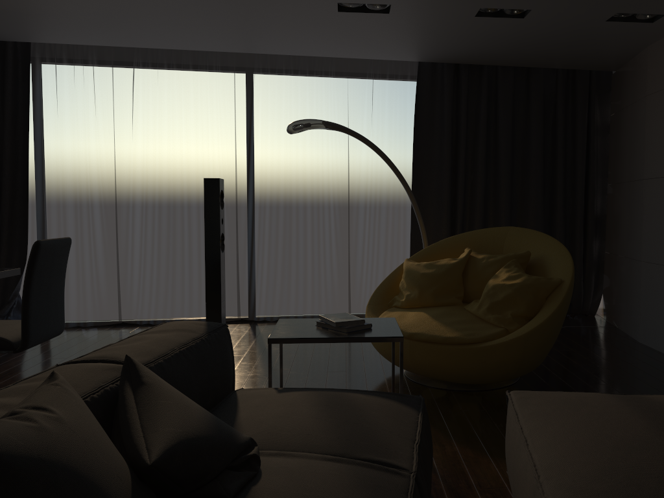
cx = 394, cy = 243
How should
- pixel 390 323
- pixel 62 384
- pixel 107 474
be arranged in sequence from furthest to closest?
pixel 390 323
pixel 62 384
pixel 107 474

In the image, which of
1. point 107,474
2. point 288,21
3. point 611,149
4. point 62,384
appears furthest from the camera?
point 611,149

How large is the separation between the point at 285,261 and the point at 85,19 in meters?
2.65

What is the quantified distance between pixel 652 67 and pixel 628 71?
59 cm

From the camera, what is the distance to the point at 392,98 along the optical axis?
226 inches

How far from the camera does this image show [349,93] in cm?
570

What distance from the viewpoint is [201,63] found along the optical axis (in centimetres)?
541

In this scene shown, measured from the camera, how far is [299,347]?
464 cm

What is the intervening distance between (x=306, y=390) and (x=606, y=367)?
8.81 feet

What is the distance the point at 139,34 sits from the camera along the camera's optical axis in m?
4.52

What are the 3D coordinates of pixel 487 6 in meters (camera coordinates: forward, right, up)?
(3.86, 0.63, 1.60)

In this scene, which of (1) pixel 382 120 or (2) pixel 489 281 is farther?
(1) pixel 382 120

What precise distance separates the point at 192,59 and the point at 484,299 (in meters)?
3.73

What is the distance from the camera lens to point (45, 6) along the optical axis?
3903 mm

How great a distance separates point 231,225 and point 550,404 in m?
4.14

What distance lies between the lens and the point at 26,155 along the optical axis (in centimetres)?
507

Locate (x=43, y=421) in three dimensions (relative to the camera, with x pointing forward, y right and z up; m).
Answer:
(1.09, -0.67, -0.34)

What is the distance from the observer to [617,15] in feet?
13.3

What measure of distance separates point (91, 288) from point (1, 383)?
1.83 metres

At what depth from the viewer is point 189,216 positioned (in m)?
5.45

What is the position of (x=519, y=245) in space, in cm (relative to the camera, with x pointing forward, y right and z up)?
(414, 90, -2)

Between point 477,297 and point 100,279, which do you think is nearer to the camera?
point 477,297

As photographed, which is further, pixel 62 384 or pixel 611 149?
pixel 611 149
